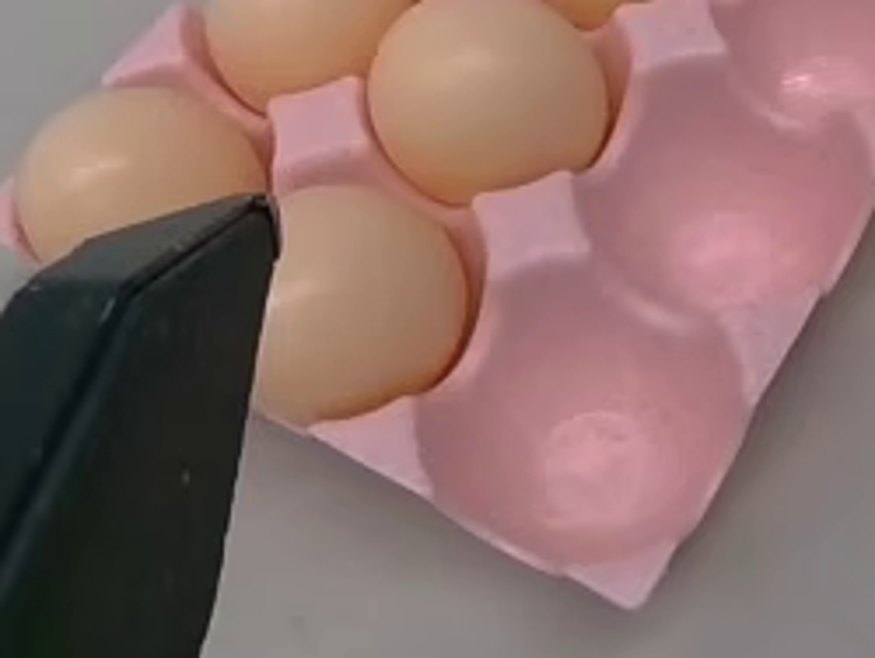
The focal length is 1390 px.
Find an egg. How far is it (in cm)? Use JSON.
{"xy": [488, 96], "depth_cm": 22.6}
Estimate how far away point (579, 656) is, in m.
0.21
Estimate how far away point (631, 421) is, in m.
0.22
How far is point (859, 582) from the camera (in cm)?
20.9
